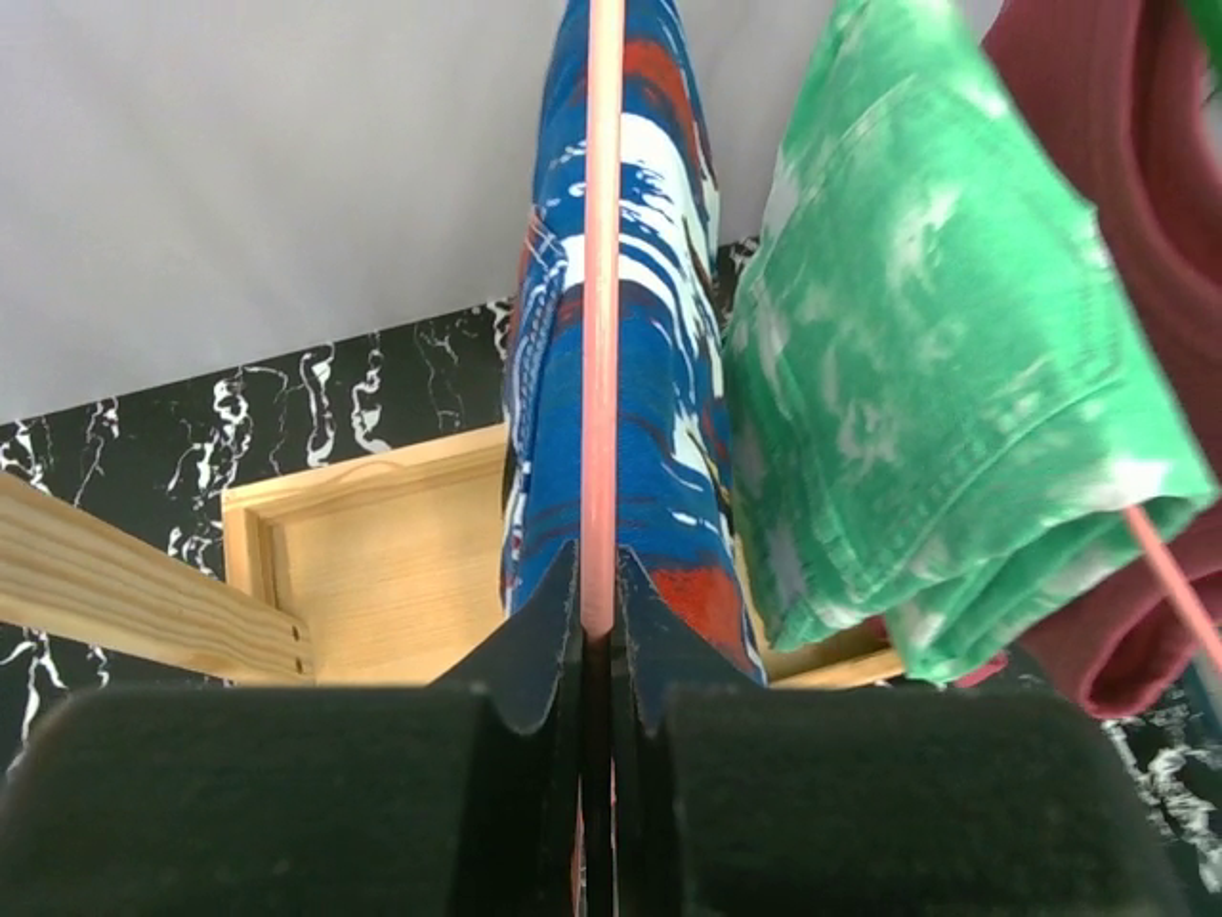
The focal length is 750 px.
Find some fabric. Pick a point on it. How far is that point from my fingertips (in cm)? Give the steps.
Where the fingertips would meet: pixel (604, 562), depth ≈ 14.9 cm
Fabric: pixel (951, 405), depth ≈ 22.9 cm
Ahead = object depth - fingertip depth = 22.9 - 14.9 = 8.0 cm
Right of the fingertips ≈ 10.6 cm
Down from the fingertips ≈ -3.8 cm
Total distance = √(ahead² + right² + down²) = √(8.0² + 10.6² + (-3.8)²) = 13.8 cm
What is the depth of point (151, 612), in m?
0.33
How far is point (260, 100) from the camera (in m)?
0.40
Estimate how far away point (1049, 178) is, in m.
0.23
